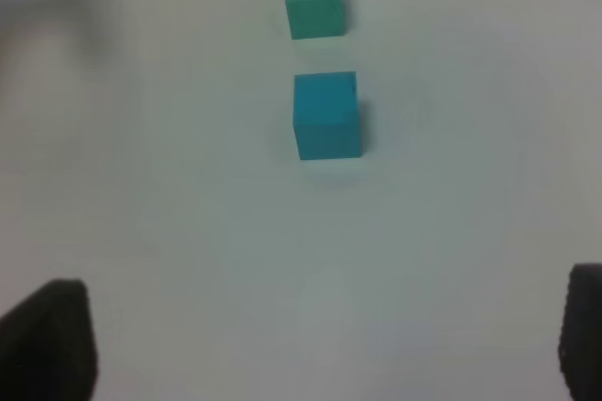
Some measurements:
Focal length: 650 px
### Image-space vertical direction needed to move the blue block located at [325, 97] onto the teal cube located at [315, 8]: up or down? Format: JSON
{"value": "up"}

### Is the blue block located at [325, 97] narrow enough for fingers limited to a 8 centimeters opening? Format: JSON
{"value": true}

